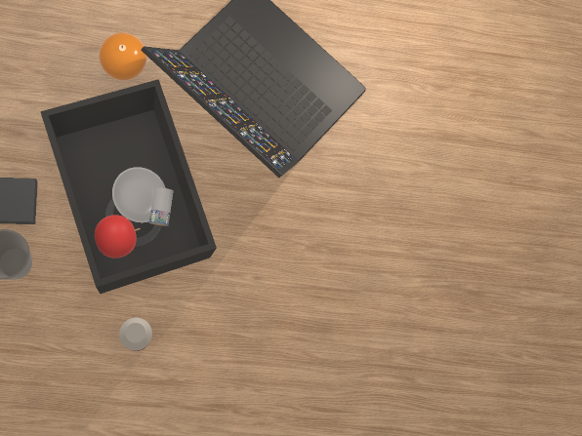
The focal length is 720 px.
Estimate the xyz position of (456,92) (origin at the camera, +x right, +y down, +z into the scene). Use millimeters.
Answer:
(322, -247, 1435)

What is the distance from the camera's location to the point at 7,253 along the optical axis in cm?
120.2

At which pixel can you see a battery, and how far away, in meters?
[161,206], 1.198 meters

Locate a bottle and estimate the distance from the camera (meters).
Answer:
(136, 334), 1.067 meters

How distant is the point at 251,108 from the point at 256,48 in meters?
0.120

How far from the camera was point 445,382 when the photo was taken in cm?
131.8

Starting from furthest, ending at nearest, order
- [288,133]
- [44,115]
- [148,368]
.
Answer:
1. [288,133]
2. [148,368]
3. [44,115]

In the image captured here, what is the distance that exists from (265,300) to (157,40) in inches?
20.56

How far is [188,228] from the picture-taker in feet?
4.181

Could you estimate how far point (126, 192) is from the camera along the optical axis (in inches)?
48.16

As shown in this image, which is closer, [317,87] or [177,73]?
[177,73]

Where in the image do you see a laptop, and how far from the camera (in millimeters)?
(262,79), 1345 millimeters

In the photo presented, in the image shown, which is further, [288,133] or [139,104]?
[288,133]

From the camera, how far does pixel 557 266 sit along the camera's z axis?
1.406m

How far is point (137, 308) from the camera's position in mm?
1233

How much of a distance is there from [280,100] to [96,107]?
0.346 meters

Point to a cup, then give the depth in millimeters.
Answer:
(5, 255), 1201 millimeters

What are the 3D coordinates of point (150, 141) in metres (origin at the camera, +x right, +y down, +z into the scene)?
(-0.253, -0.138, 1.290)

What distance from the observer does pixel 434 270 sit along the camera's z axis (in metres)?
1.355

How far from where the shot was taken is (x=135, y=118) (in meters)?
1.293

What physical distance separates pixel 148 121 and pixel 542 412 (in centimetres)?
89.0
